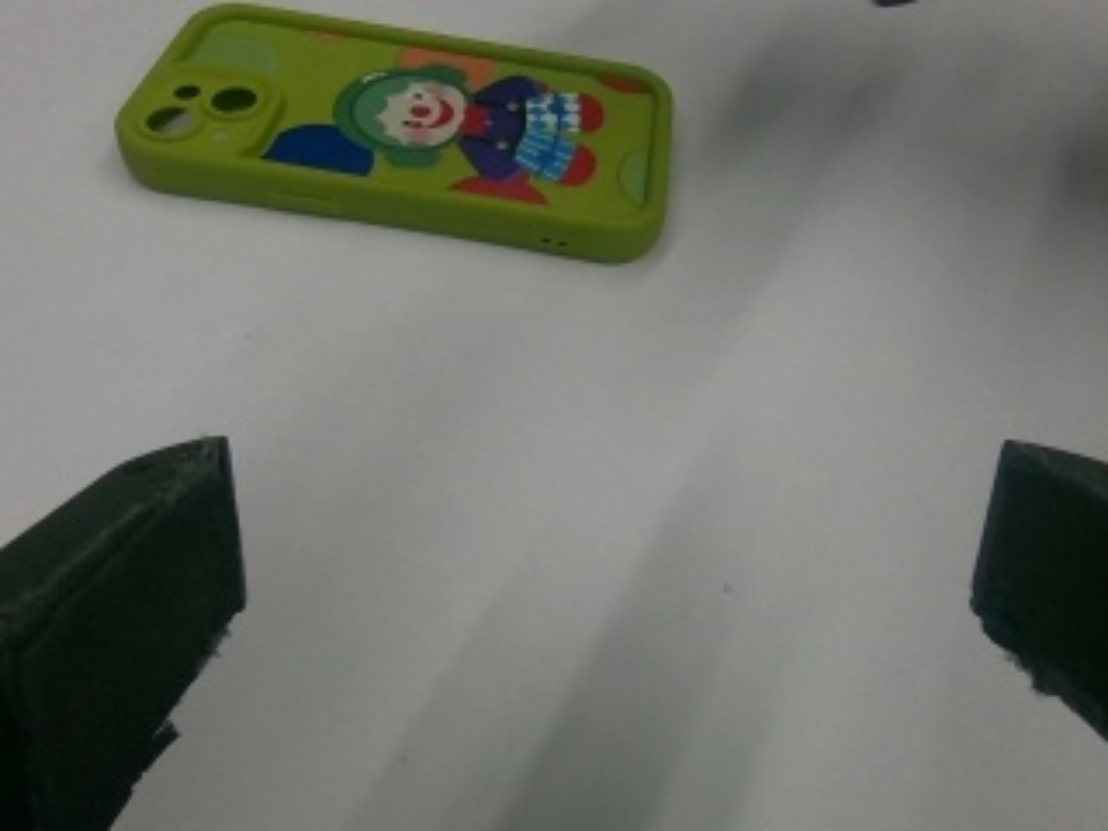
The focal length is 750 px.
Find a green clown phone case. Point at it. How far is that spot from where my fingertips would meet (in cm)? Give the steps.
Where the fingertips would meet: at (608, 458), depth ≈ 11.2 cm
Green clown phone case: at (309, 112), depth ≈ 21.0 cm
Ahead = object depth − fingertip depth = 21.0 − 11.2 = 9.8 cm
Right of the fingertips ≈ -7.4 cm
Down from the fingertips ≈ -9.2 cm
Total distance = √(ahead² + right² + down²) = √(9.8² + (-7.4)² + (-9.2)²) = 15.3 cm
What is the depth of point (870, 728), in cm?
14.2
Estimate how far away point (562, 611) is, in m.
0.149
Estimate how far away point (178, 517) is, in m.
0.073
